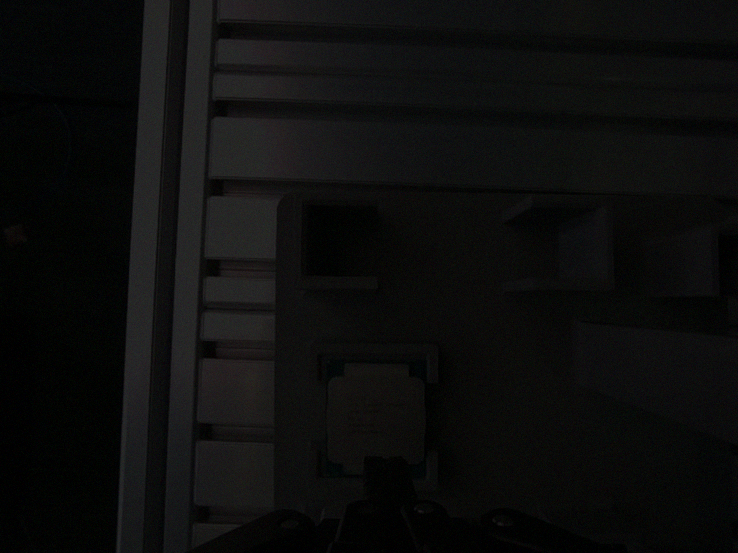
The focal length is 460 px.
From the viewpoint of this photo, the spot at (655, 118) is 226 millimetres away.
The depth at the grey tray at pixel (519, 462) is 214 millimetres.
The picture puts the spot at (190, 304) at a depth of 221 millimetres.
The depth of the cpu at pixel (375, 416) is 198 millimetres.
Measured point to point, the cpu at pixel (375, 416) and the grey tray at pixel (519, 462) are 75 millimetres apart.
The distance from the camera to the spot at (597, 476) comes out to 214 millimetres.
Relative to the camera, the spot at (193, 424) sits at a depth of 220 millimetres.
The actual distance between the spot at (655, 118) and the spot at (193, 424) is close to 275 millimetres.
